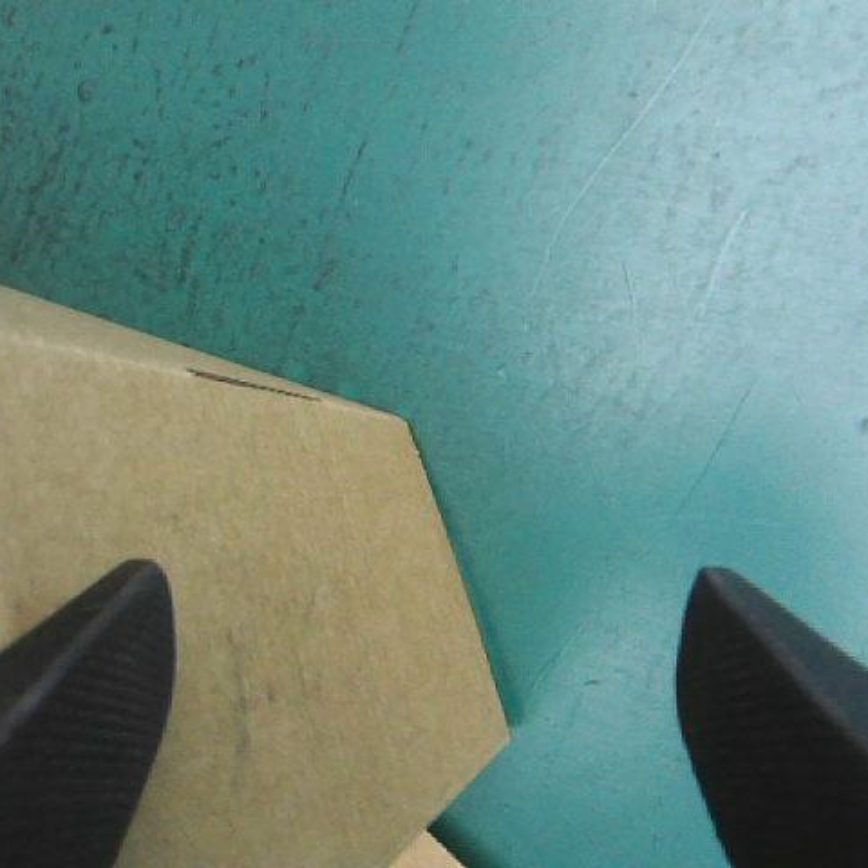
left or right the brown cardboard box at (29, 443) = Left
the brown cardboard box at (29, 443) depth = 12 centimetres
